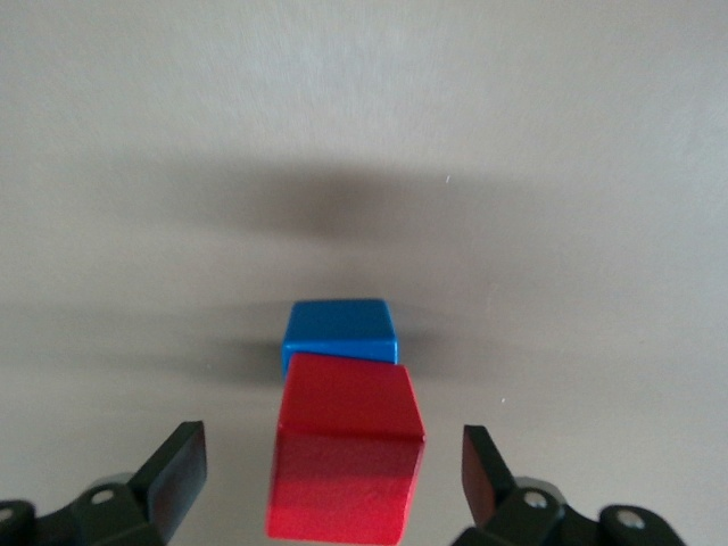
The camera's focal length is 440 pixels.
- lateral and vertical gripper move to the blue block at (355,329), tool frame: right: 1 centimeter and up: 3 centimeters
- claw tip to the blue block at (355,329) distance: 5 centimeters
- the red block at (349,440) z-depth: 14 centimeters
